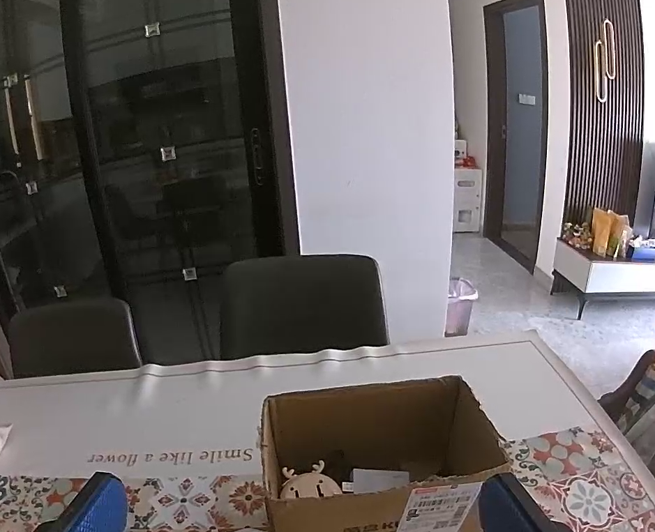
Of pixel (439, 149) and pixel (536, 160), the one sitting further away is pixel (536, 160).
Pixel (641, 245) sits 2.23 metres from the camera.
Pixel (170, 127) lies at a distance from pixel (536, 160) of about 3.15 metres.
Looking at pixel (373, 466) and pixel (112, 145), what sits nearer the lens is pixel (373, 466).
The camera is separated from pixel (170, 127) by 1.51 metres.
